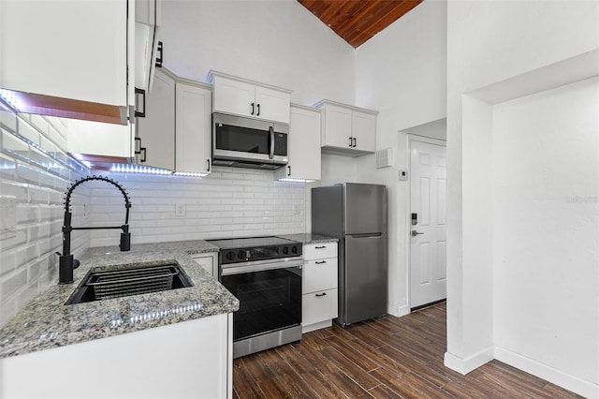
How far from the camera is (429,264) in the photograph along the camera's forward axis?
3.71 metres

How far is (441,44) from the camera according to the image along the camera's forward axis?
298 cm

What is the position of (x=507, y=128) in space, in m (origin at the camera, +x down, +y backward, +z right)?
(-0.59, -2.41, 1.74)

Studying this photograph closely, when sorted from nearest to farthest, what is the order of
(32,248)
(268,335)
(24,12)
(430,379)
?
(24,12) < (32,248) < (430,379) < (268,335)

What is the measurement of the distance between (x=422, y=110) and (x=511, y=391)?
2566 mm

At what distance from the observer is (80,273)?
4.62 ft

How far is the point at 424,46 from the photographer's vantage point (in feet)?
10.3

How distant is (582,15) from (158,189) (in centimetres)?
332

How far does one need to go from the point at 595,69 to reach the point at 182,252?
308cm

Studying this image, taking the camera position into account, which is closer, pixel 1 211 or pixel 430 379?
pixel 1 211

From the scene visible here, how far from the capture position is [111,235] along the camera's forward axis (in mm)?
2516

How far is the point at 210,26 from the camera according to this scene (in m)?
3.03

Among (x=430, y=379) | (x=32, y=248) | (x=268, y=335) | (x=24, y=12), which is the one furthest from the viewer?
(x=268, y=335)

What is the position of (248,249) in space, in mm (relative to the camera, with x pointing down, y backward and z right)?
(436, -2518, -445)

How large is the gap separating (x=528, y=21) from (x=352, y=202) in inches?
76.4

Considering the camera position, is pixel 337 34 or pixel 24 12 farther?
pixel 337 34

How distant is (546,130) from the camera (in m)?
2.20

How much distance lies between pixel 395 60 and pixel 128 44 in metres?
3.38

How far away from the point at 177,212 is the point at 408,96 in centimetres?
281

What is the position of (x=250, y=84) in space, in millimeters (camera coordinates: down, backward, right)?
(-1108, -2791, -475)

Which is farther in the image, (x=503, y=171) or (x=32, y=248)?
(x=503, y=171)

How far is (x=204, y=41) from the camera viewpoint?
3.01 m

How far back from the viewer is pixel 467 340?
2.28 metres
